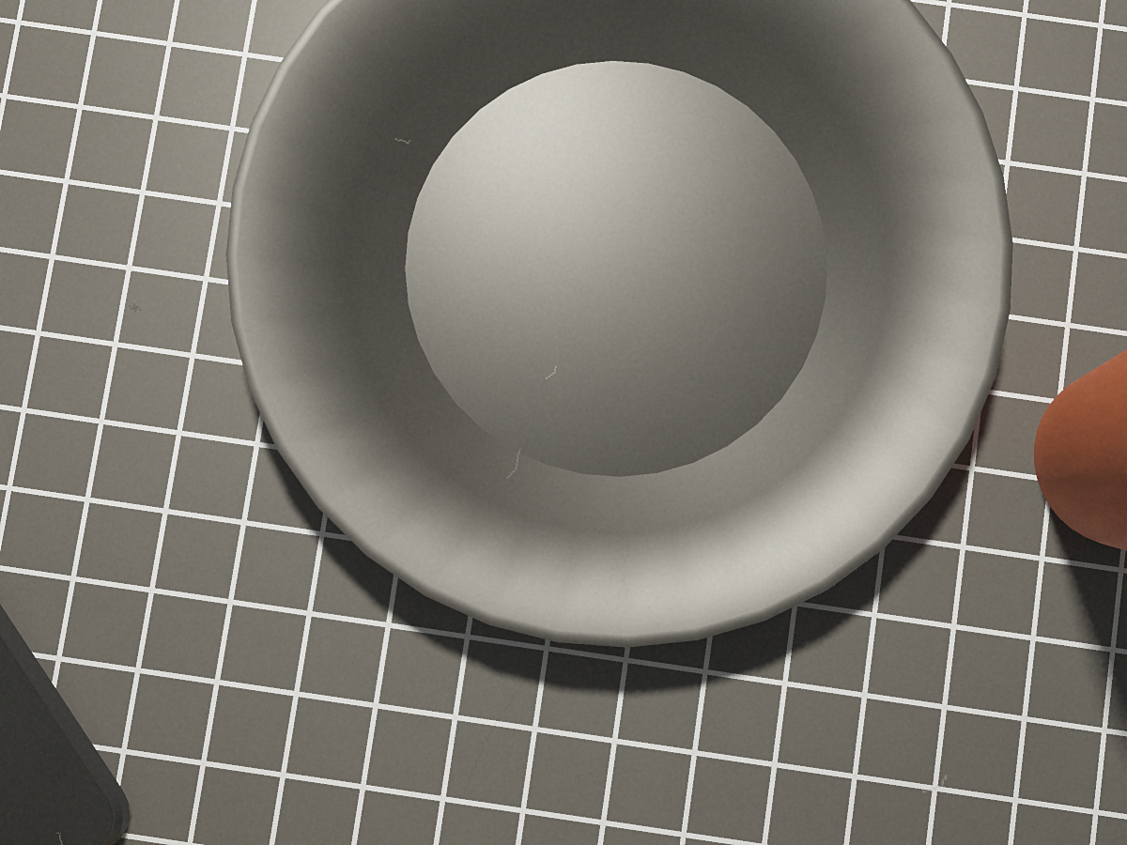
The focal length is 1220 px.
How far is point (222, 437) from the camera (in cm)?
33.1
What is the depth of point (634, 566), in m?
0.31
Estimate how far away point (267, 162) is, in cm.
31.5
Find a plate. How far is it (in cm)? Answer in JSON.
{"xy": [620, 297], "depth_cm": 33.0}
